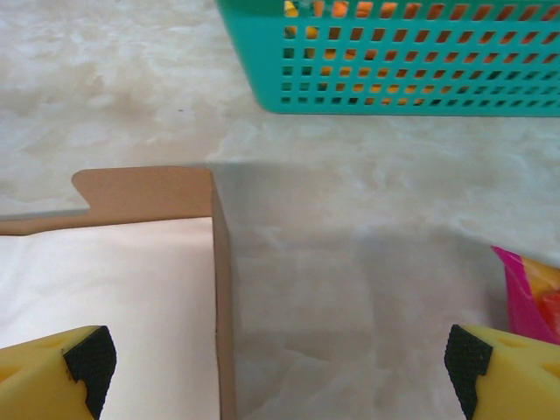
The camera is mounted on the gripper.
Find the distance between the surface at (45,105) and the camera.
Roughly 0.236m from the viewpoint.
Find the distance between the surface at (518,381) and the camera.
Roughly 0.067m from the viewpoint.
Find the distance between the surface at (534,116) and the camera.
Roughly 0.237m from the viewpoint.
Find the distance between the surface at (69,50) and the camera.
Roughly 0.265m from the viewpoint.
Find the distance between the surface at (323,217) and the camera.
Roughly 0.198m from the viewpoint.
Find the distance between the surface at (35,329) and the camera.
Roughly 0.165m from the viewpoint.
